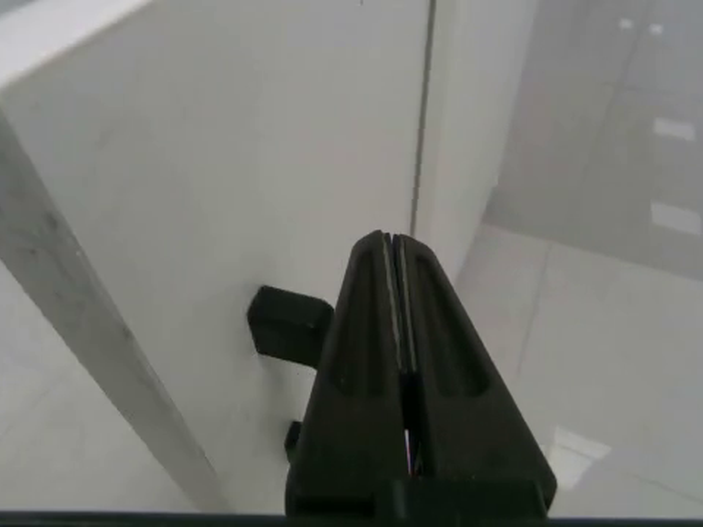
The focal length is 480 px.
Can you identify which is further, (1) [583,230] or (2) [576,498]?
(1) [583,230]

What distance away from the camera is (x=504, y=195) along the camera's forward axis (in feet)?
3.502

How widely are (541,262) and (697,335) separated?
0.326m

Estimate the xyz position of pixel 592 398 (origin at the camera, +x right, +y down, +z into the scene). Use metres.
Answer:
(0.424, 0.239, 0.820)

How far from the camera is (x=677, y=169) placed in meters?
0.863

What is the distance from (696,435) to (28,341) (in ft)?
4.156

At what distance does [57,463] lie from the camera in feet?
2.575

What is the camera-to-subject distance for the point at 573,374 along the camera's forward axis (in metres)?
0.857

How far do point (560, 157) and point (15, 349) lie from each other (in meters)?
1.181

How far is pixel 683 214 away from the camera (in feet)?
2.989

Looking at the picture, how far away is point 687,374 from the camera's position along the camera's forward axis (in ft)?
2.774

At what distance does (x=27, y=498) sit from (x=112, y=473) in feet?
0.424

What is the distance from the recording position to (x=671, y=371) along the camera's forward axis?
2.795 ft

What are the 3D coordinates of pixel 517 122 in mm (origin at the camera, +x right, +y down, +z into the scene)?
(335, -284, 943)

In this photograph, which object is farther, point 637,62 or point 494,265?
point 494,265

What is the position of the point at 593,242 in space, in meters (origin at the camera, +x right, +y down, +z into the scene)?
(0.538, -0.047, 1.036)

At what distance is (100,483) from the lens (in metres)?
0.755

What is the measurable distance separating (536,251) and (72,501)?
101.8cm

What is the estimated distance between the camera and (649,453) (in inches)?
29.45

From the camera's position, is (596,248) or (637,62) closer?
(637,62)

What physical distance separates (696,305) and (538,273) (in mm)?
317
